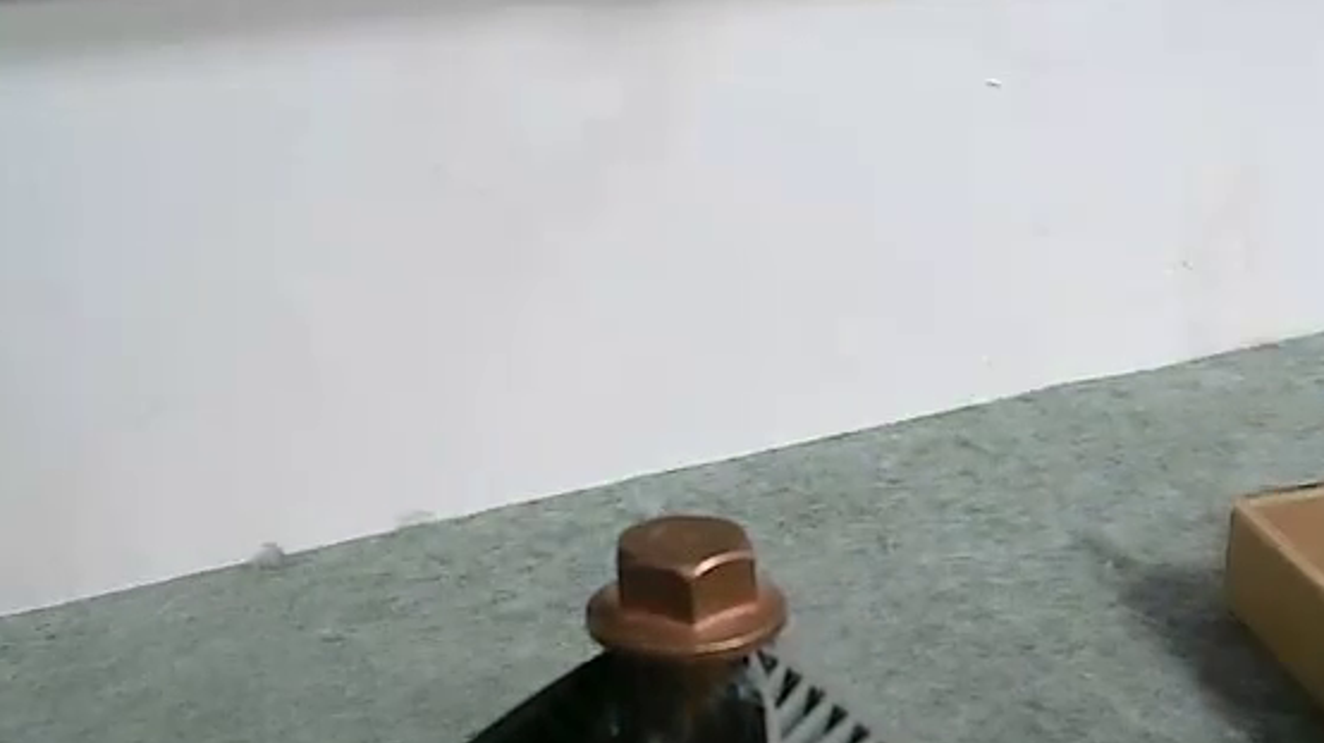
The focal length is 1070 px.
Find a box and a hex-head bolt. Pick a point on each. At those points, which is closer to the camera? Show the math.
Box: at (1318, 579), depth ≈ 31.4 cm
Hex-head bolt: at (687, 598), depth ≈ 10.9 cm
Depths: 10.9 < 31.4
Answer: hex-head bolt
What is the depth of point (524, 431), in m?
0.471
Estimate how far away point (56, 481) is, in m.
0.419
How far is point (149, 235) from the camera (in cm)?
39.5
